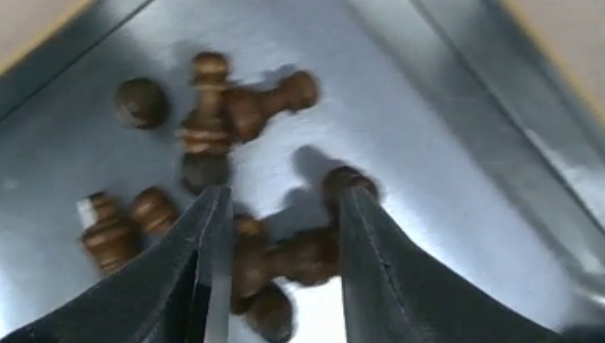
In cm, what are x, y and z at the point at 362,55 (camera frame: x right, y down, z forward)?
(1.8, -3.5, 21.7)

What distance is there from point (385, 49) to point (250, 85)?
0.043 metres

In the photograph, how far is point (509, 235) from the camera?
225mm

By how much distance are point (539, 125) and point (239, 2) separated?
9.4 cm

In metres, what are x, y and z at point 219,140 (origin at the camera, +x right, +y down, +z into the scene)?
(-0.023, -0.009, 0.196)

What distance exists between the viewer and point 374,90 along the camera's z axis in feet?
0.716

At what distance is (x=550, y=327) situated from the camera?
0.227 metres

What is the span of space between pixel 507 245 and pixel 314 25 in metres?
0.090

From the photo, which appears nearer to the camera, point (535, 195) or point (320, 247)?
point (320, 247)

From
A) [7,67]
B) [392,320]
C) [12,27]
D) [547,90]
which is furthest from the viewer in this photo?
[12,27]

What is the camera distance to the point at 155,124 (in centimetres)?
20.3

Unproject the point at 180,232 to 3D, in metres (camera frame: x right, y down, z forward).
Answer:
(-0.019, 0.010, 0.116)

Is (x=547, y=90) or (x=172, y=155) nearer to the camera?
(x=547, y=90)

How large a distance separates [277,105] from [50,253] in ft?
0.251

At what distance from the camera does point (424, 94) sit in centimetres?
22.0

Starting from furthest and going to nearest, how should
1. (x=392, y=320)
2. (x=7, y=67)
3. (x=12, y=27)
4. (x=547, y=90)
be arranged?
(x=12, y=27), (x=547, y=90), (x=7, y=67), (x=392, y=320)

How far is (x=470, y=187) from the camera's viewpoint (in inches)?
8.79

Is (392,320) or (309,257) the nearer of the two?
(392,320)

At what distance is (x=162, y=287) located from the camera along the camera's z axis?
0.091 m

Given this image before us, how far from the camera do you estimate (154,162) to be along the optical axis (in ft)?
0.685

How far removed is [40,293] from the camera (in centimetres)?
20.5

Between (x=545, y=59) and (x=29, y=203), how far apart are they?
143mm
